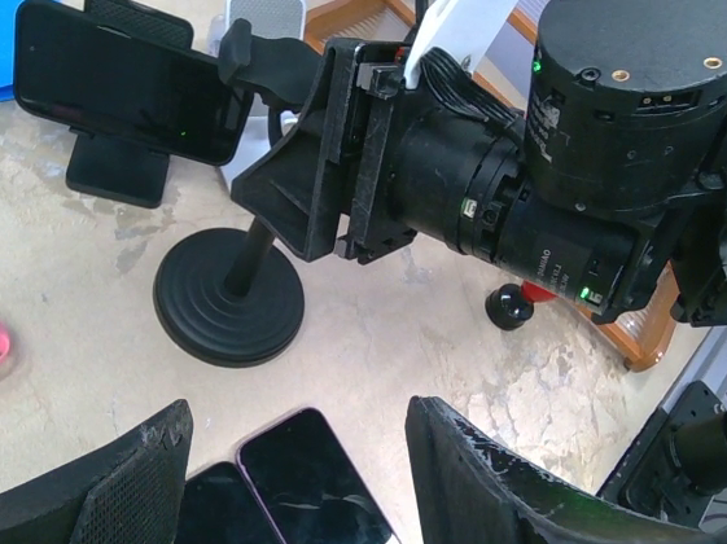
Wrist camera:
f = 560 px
(1) Going to the phone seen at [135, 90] and then back again, does the gripper move leftward first, in the camera's view?
Solution: Yes
(2) Swinging the camera right or left: which one points it more at the phone?
Solution: Left
